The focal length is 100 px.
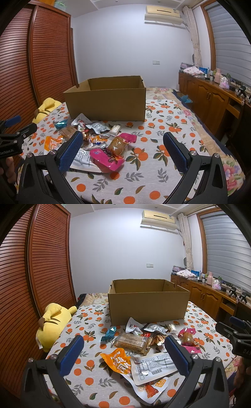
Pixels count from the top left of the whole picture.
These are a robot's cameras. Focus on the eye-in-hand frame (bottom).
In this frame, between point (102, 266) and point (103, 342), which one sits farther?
point (102, 266)

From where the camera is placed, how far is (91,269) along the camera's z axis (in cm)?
198.6

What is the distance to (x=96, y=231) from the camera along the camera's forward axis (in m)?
1.57

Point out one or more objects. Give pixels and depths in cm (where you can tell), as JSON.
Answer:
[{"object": "white pouch", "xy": [155, 367], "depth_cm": 16.7}, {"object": "orange pouch", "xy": [119, 361], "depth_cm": 19.1}, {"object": "blue candy", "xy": [109, 332], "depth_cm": 28.6}, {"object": "yellow plush toy", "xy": [52, 320], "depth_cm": 47.2}, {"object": "orange-print tablecloth", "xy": [88, 362], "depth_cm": 20.4}, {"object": "slatted wooden wardrobe", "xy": [31, 274]}]

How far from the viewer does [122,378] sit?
168 mm

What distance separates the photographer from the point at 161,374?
0.15 m

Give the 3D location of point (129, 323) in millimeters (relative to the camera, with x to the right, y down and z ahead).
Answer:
(15, 49, 313)

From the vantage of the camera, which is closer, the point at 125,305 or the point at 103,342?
the point at 103,342

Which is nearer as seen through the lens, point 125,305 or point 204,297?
point 125,305

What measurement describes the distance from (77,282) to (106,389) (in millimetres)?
2361

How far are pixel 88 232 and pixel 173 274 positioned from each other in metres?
2.26

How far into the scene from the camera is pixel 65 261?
0.94 meters

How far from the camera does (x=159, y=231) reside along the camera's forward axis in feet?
5.45

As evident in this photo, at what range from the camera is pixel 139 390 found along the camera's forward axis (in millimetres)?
130

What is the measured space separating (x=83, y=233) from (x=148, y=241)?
4.934 ft

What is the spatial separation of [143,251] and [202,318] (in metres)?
2.05

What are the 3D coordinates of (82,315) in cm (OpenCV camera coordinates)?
(-19.9, 3.4, 42.3)

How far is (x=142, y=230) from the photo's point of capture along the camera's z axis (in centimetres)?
165.7
